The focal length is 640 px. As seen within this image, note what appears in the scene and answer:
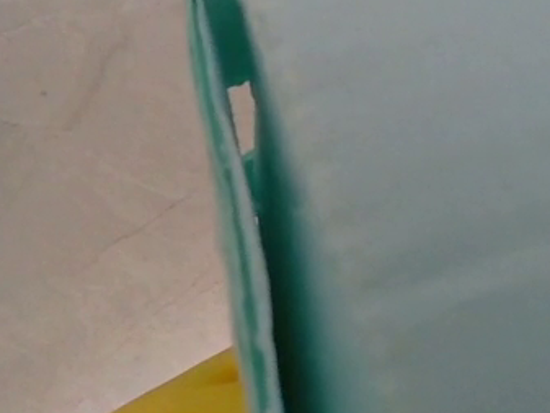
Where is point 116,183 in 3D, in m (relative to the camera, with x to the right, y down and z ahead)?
(-0.057, -0.009, 0.232)

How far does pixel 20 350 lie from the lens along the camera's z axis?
220 mm

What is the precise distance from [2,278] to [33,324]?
0.063 ft

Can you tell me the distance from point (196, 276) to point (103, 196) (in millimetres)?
50

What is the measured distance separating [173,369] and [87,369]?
34 mm

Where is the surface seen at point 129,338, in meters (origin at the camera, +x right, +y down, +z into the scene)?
(-0.053, 0.048, 0.241)

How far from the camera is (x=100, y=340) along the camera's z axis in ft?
0.771

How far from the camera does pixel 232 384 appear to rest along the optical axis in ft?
0.265

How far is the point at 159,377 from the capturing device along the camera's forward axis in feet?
0.820

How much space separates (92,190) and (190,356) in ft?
0.251

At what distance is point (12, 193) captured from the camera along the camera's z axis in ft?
0.699

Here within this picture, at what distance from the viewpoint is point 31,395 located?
224mm

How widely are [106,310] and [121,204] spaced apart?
0.125 ft

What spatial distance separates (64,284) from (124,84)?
0.240 ft

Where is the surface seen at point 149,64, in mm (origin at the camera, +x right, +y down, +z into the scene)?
(-46, -53, 234)

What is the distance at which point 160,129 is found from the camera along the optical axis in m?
0.239

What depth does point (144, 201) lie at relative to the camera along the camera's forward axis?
0.239 meters

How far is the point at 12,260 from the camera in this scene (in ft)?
0.707
